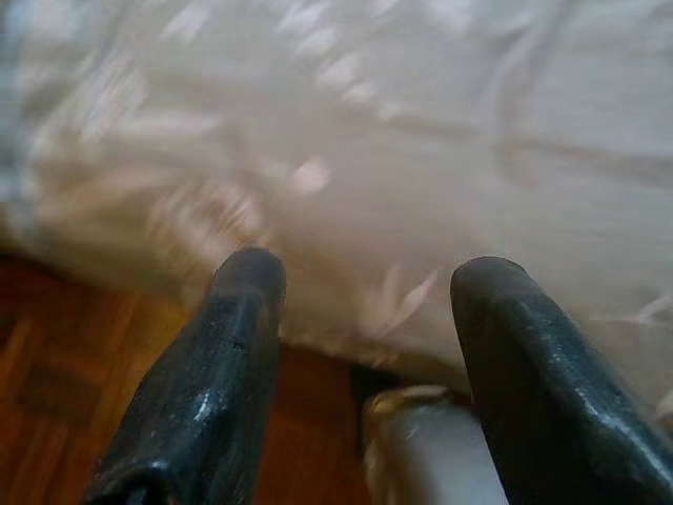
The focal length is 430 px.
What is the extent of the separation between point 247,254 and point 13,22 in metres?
0.313

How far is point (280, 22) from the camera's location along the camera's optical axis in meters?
0.273

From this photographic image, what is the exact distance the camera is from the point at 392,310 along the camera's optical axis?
0.257 meters

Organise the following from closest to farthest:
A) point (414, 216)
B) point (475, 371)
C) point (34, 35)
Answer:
point (475, 371) < point (414, 216) < point (34, 35)

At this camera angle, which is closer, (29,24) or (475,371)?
(475,371)

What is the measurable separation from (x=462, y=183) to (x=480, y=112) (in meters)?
0.048

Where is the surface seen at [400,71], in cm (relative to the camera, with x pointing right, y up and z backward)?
(4.0, 11.4, -26.2)

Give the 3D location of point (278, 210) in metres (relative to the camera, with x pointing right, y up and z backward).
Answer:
(-0.036, 0.025, -0.257)

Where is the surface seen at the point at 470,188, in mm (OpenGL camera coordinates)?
(79, 38, -248)

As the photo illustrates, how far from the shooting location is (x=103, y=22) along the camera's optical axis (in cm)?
28.1

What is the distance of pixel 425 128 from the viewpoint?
255 mm

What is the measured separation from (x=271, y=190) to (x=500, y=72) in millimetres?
160

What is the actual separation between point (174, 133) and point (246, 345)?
9.42 inches

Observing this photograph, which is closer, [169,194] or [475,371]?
[475,371]

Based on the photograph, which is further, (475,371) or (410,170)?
(410,170)

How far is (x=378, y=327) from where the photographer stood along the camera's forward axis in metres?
0.265

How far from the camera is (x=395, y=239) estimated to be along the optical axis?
0.248 metres

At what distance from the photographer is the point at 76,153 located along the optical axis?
0.270 m

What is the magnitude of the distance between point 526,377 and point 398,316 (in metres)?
0.193

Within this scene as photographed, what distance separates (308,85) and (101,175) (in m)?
0.145

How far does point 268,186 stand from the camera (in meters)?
0.258

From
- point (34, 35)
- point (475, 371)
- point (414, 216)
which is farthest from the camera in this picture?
point (34, 35)

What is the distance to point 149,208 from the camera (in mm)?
266
